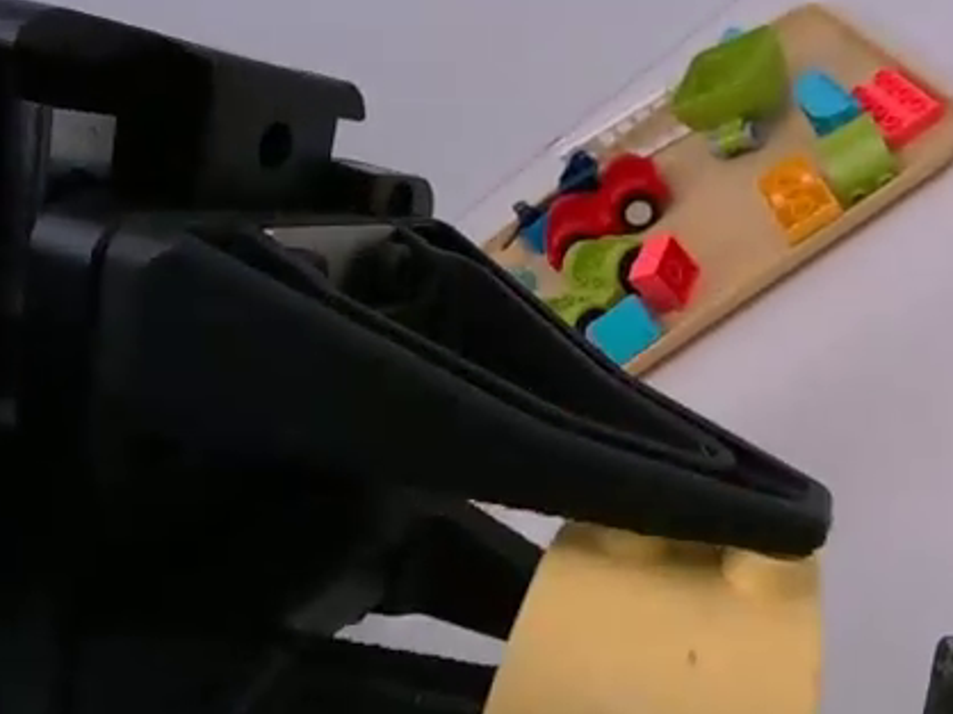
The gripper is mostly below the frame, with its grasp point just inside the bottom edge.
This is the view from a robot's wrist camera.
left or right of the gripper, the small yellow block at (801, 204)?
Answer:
right
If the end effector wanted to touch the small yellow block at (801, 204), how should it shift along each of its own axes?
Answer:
10.1 cm to the right; 5.8 cm down; 39.3 cm forward
